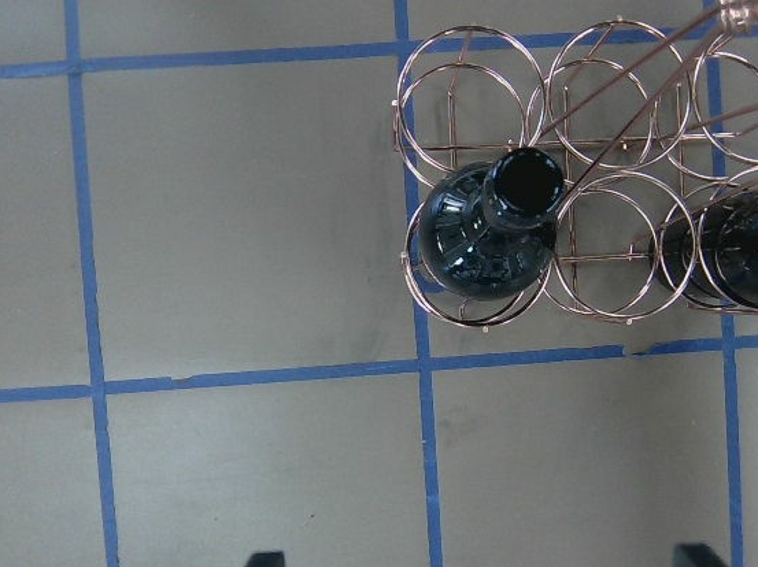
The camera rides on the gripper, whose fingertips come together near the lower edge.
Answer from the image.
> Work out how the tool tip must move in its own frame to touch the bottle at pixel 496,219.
right 1.4 centimetres, up 9.2 centimetres and forward 9.1 centimetres
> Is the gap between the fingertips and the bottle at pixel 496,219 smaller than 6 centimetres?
no
